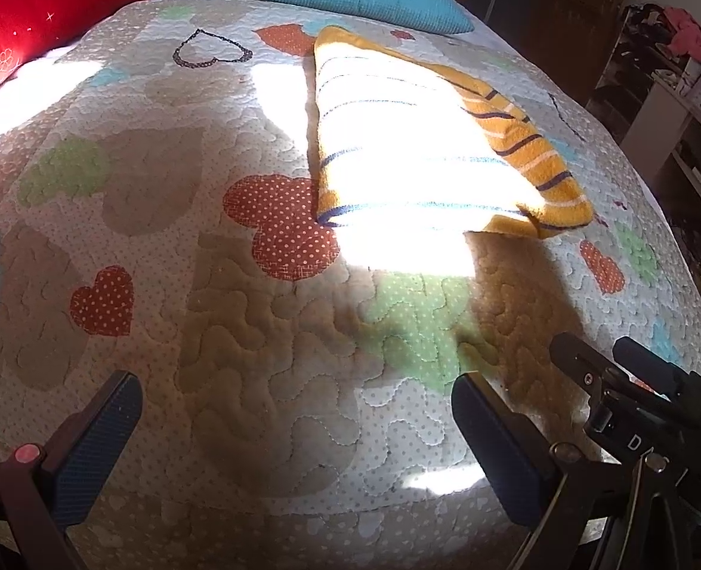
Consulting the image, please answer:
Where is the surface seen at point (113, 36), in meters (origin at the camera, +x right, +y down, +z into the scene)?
(-0.331, -0.363, 0.359)

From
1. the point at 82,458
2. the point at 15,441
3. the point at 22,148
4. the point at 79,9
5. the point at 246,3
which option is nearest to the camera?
the point at 82,458

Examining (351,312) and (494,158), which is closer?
(351,312)

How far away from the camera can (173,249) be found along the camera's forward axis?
0.201 meters

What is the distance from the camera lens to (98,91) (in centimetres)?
27.9

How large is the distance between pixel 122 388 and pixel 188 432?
0.225 feet

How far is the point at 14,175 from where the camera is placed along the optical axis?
0.651 feet

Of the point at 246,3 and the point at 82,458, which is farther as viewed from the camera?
the point at 246,3

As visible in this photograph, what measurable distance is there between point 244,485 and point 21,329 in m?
0.148

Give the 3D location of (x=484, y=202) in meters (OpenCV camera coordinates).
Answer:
(0.091, -0.054, 0.232)

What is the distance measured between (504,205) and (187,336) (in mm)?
215

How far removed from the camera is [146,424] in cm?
14.2

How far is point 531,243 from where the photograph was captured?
28.1cm

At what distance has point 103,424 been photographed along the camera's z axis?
0.076m

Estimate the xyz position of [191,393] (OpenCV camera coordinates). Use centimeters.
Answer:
(-7.3, 5.3, 15.7)

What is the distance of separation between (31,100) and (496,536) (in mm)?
561

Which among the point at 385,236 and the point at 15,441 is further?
the point at 385,236

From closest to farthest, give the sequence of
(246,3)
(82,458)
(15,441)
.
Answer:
1. (82,458)
2. (15,441)
3. (246,3)

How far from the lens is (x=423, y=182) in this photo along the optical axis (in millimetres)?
226

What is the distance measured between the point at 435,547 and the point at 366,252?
0.176 metres

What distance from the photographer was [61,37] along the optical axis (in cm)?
32.9

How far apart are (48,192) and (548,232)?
14.88 inches

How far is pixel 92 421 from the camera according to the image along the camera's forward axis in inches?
2.83
